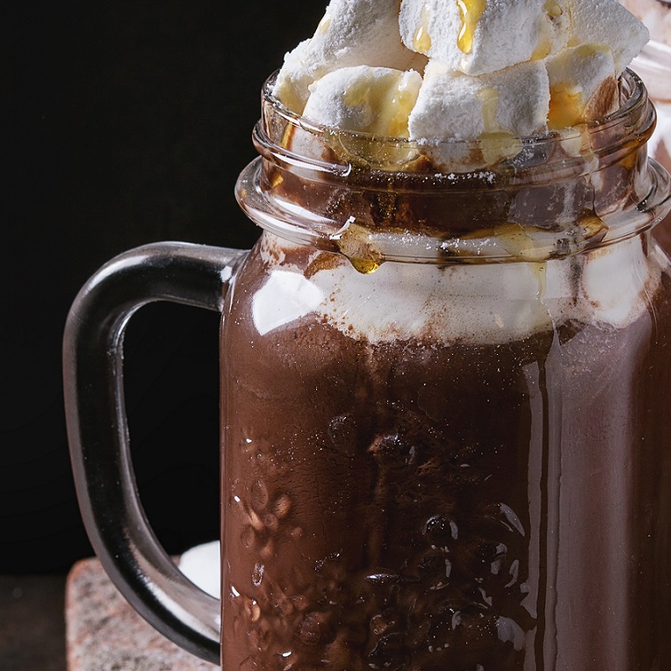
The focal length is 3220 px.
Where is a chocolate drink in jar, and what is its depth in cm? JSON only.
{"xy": [440, 434], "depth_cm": 53.5}
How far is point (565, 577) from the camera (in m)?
0.546
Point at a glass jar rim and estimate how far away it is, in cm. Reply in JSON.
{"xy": [525, 162], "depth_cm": 52.9}
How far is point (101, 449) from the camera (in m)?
0.604
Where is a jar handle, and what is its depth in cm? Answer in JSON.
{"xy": [108, 428], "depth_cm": 60.2}
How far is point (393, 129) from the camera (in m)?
0.531
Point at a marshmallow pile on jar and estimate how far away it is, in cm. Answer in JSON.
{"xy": [460, 58], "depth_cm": 52.2}
